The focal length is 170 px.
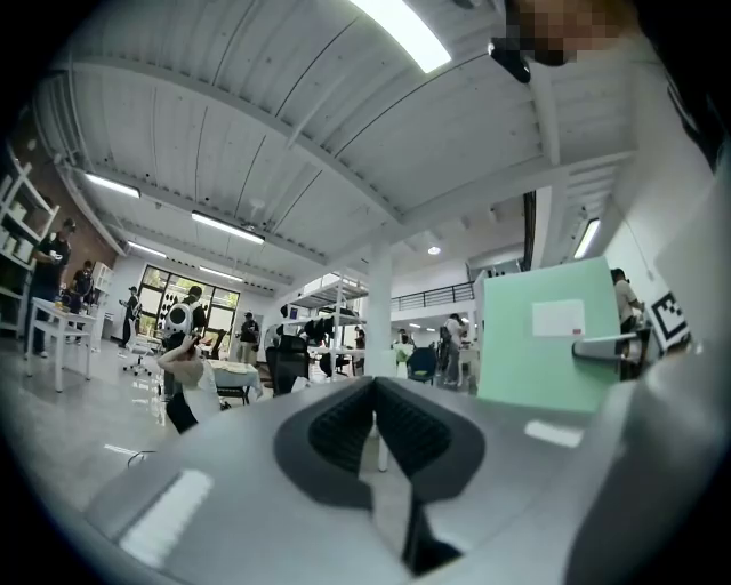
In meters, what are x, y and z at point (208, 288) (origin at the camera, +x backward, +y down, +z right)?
(-4.827, -0.115, -5.708)

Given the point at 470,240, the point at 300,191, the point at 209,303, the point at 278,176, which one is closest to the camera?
the point at 278,176

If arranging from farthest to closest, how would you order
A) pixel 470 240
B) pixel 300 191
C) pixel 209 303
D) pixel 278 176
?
pixel 470 240 → pixel 209 303 → pixel 300 191 → pixel 278 176

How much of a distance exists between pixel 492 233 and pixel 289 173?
26.092 feet

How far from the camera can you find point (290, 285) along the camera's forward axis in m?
4.83

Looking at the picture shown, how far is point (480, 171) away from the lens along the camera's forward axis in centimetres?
150.7

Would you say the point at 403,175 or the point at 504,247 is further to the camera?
the point at 504,247

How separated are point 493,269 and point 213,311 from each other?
11.64 m

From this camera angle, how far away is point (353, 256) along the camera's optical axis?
3039mm

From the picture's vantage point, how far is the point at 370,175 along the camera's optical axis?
69.03 inches

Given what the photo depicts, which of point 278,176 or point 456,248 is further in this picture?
point 456,248

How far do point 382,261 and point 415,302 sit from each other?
601.8cm

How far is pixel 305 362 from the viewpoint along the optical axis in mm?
1715

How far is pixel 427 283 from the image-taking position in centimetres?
801.7

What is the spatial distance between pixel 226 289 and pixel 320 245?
4803 mm

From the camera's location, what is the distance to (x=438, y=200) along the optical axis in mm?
1943

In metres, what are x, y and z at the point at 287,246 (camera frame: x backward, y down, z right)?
(-2.985, -0.851, -1.525)

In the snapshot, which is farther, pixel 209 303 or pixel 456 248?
pixel 456 248

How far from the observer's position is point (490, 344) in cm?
26.8

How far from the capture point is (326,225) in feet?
8.60

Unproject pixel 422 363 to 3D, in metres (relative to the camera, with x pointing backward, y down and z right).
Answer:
(-2.306, 1.036, 0.758)

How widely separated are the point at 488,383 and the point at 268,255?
14.082 ft

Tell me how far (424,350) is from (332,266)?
2296mm
